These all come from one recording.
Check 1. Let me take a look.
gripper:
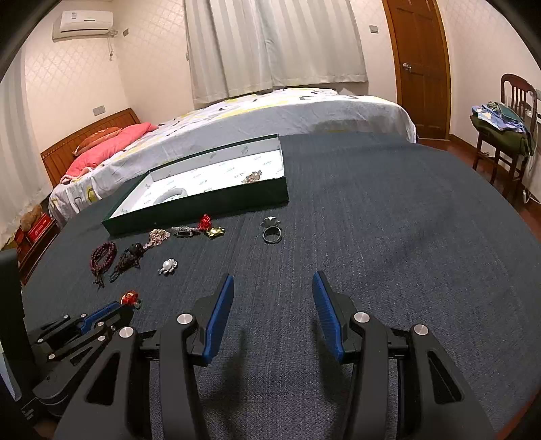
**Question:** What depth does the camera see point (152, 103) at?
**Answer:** 170.2cm

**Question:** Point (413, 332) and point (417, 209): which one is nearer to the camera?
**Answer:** point (413, 332)

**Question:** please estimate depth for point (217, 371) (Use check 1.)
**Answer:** 11.6cm

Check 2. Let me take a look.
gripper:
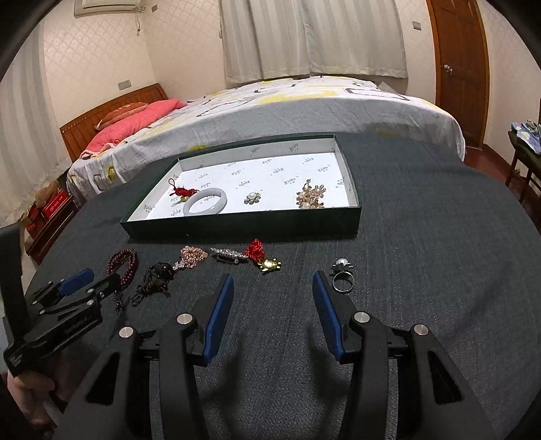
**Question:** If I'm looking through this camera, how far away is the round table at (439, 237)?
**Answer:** 17.6cm

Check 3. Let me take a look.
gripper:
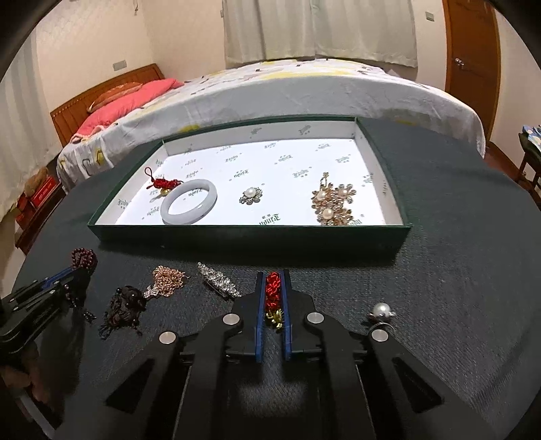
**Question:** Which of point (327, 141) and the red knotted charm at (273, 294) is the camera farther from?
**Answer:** point (327, 141)

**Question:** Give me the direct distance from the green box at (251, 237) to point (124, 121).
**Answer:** 84.1cm

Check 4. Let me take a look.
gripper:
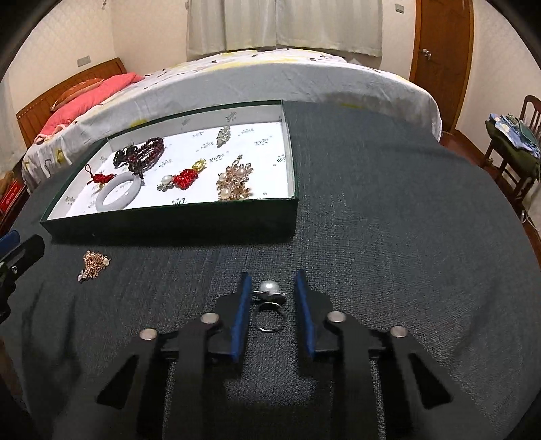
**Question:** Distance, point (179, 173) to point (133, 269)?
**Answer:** 11.9cm

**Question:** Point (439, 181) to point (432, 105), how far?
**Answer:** 38.0cm

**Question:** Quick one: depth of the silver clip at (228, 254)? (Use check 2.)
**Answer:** 20.6cm

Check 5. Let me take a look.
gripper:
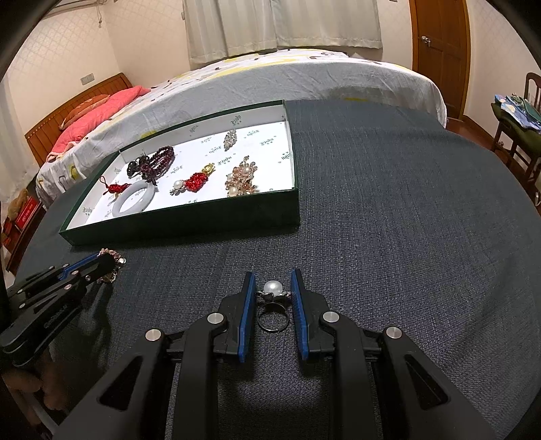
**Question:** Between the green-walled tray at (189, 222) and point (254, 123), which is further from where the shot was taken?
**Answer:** point (254, 123)

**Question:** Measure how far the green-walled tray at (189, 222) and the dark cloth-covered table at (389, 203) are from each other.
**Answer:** 16.5cm

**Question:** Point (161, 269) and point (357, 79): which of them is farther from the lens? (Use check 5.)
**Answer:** point (357, 79)

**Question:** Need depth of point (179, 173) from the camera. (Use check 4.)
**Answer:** 21.0cm

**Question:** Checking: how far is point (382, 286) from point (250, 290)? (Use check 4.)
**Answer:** 8.6cm

